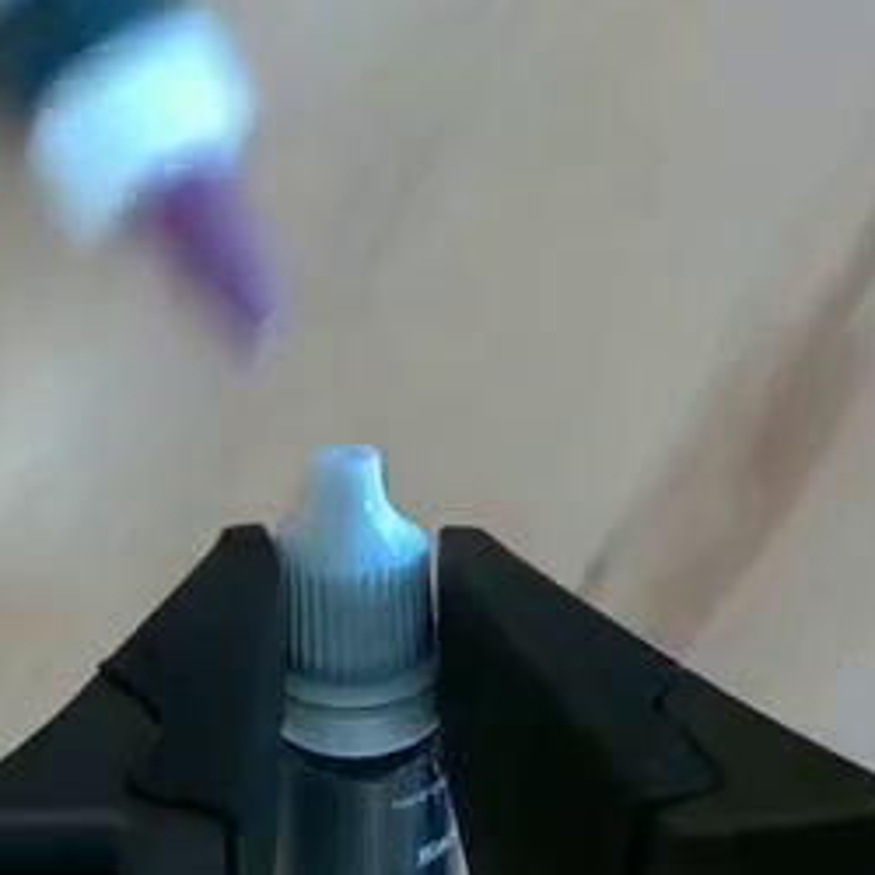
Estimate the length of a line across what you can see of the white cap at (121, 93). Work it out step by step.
Physical span ≈ 1.8 cm
Endpoints: (95, 47), (169, 174)
Span in the image = √((169 − 95)² + (174 − 47)²) = 147 px
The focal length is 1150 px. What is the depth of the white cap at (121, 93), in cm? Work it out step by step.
Depth = focal length × physical span / span in the image = 1150 × 1.8 / 147 = 14.1 cm
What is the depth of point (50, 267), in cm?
17.1
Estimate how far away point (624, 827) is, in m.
0.062
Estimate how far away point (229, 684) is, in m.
0.074
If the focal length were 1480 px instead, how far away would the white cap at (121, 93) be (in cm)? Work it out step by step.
Depth = focal length × physical span / span in the image = 1480 × 1.8 / 147 = 18.1 cm
